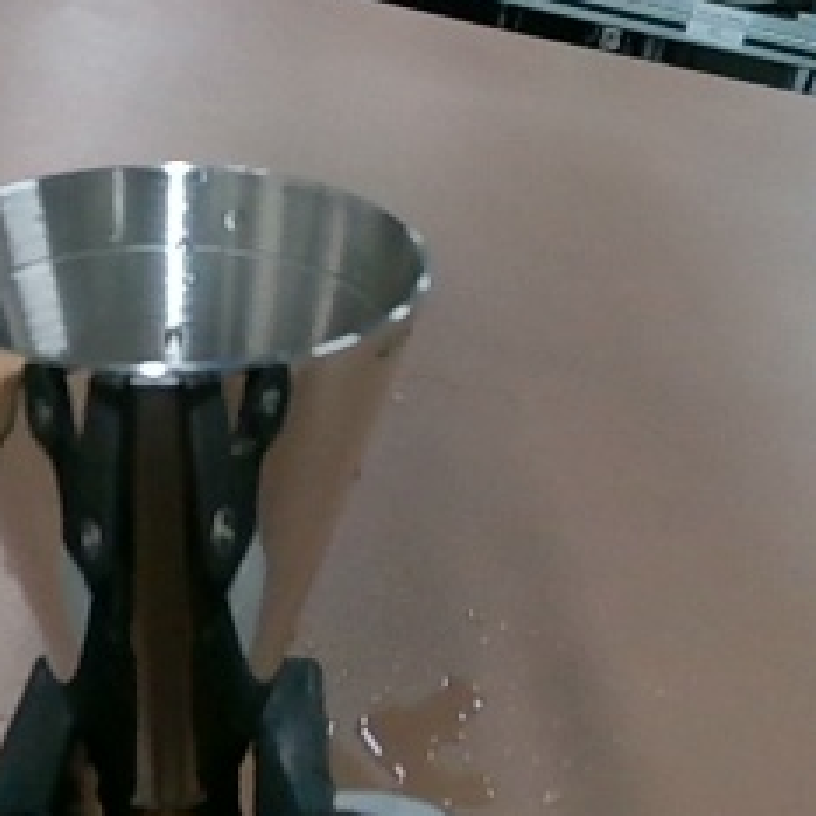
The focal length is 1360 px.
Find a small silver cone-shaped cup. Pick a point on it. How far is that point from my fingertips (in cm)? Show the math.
Where the fingertips would meet: at (174, 738), depth ≈ 16.4 cm
Small silver cone-shaped cup: at (183, 411), depth ≈ 11.4 cm
Forward = object depth - fingertip depth = 11.4 - 16.4 = -5.0 cm
Right of the fingertips ≈ 0.4 cm
Down from the fingertips ≈ -4.7 cm
Straight-line distance = sqrt(forward^2 + right^2 + down^2) = sqrt((-5.0)^2 + 0.4^2 + (-4.7)^2) = 6.9 cm
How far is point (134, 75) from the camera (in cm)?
83.9
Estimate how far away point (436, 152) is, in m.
0.809
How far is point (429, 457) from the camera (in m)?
0.451
